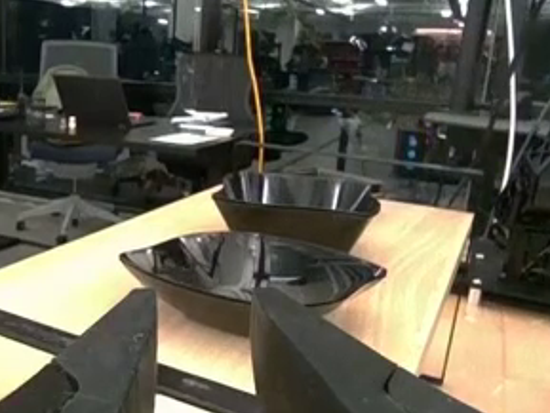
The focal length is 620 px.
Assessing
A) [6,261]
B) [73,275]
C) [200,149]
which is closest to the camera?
[73,275]

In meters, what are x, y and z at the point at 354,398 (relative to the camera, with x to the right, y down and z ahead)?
(0.008, 0.021, 0.070)

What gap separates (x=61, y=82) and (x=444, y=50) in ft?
7.579

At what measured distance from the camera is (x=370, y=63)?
383.9 centimetres

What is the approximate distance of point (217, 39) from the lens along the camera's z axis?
3.676 metres

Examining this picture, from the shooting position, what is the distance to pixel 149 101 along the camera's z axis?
347.8 centimetres

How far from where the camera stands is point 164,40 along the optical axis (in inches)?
153.78

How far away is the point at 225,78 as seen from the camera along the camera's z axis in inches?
124.61

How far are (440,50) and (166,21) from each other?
1.638 m

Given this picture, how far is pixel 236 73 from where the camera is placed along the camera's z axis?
317.9 cm

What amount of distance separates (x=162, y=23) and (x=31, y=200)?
4.688ft

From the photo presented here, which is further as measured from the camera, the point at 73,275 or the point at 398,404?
the point at 73,275

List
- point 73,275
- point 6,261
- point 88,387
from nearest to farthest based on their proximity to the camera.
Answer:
point 88,387
point 73,275
point 6,261

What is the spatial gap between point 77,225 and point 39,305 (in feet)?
9.906

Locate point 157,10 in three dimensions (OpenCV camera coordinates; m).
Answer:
(-0.753, -1.252, 3.863)

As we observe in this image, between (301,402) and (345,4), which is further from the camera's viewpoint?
(345,4)

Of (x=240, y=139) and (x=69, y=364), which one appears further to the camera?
(x=240, y=139)

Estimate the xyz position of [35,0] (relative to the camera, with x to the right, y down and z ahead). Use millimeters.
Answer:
(-1631, -1415, 3989)

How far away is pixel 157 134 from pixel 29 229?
1.579 m

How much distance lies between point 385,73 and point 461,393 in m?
3.456

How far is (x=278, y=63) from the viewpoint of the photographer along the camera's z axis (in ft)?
12.856

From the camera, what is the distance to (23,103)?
8.453 ft

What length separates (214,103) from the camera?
3116 millimetres
